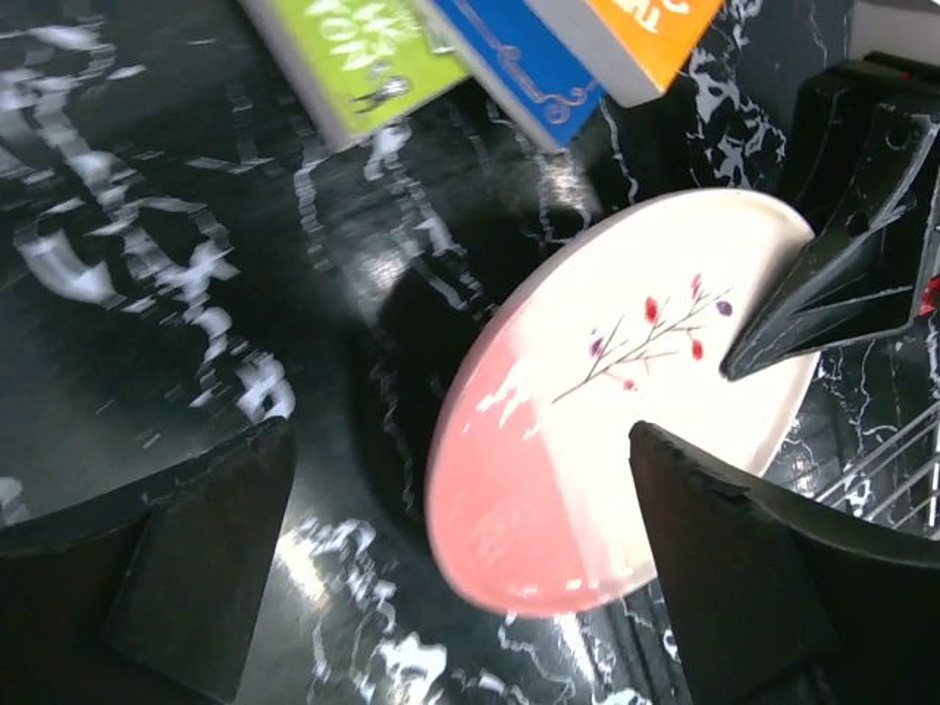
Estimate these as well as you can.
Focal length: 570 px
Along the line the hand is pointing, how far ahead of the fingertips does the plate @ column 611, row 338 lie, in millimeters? 65
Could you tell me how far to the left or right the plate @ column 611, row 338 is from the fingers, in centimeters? right: 5.5
